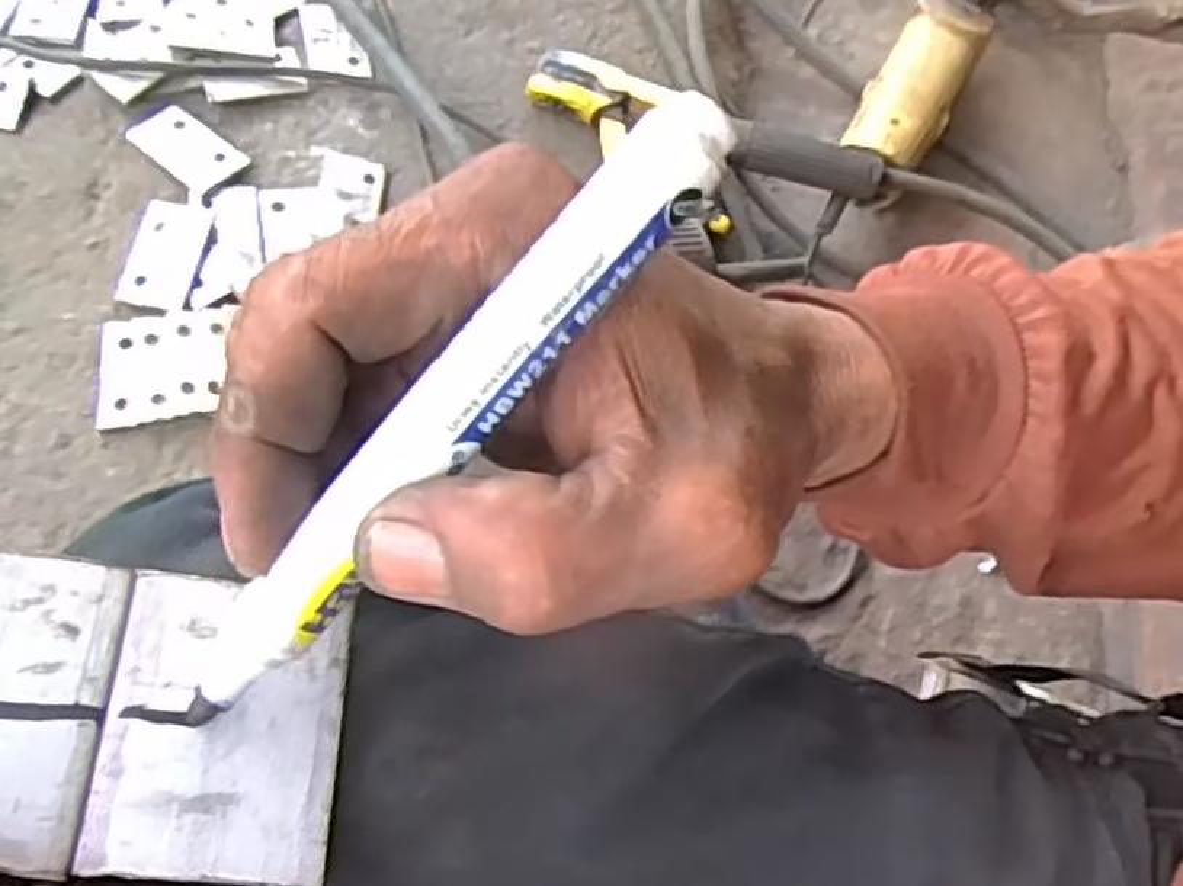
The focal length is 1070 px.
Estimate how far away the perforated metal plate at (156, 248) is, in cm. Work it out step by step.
Edge pixels: (182, 204), (146, 309)
Physical size ≈ 6.6 cm
Size in the image = √((182 - 146)² + (309 - 204)²) = 111 px
Depth = focal length · physical size / size in the image = 1070 · 6.6 / 111 = 63.6 cm
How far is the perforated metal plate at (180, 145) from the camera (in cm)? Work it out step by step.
Edge pixels: (150, 115), (227, 182)
Physical size ≈ 6.4 cm
Size in the image = √((227 - 150)² + (182 - 115)²) = 102 px
Depth = focal length · physical size / size in the image = 1070 · 6.4 / 102 = 67.1 cm
